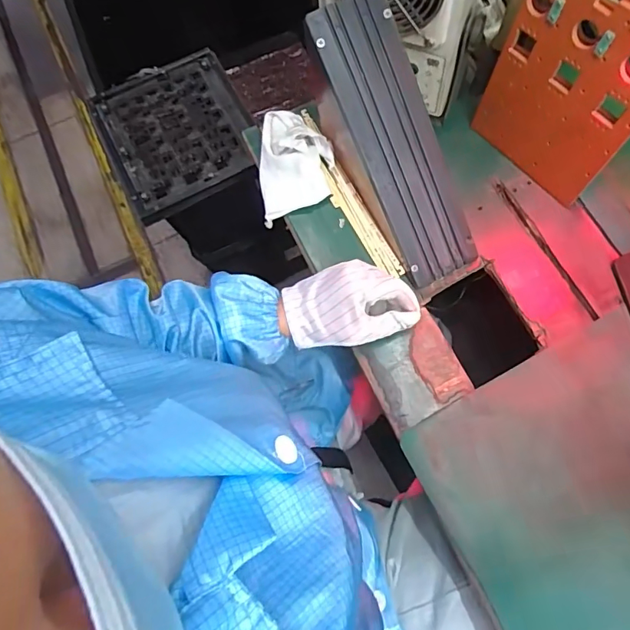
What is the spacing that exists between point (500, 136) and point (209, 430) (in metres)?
0.451

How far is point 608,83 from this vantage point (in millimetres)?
368

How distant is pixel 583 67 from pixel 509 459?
36.9 centimetres

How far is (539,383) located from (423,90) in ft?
1.113

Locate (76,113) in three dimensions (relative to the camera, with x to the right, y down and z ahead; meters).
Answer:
(-0.836, -0.719, 1.651)

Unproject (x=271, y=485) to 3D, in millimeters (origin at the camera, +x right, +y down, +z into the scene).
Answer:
(-26, 107, 308)

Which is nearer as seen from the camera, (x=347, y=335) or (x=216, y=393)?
(x=216, y=393)

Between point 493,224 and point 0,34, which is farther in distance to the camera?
point 0,34

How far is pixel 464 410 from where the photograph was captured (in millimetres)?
447

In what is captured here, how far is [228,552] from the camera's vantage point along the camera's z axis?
23.7 centimetres

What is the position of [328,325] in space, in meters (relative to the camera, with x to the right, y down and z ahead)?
(0.015, 0.009, 0.449)

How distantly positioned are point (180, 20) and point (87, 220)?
814mm

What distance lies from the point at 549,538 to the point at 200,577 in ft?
1.105

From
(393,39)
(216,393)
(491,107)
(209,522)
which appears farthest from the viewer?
(491,107)

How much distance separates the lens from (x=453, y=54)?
0.440 metres

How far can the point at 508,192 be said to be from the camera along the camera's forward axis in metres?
0.500

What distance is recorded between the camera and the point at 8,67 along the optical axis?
172.9 cm

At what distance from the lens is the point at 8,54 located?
1.802 meters

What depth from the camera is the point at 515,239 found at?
2.280 ft

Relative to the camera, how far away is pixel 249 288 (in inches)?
18.28

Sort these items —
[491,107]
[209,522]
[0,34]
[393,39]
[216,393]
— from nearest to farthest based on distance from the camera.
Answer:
[209,522] < [216,393] < [393,39] < [491,107] < [0,34]

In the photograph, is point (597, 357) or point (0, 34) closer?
point (597, 357)

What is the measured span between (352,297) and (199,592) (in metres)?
0.270
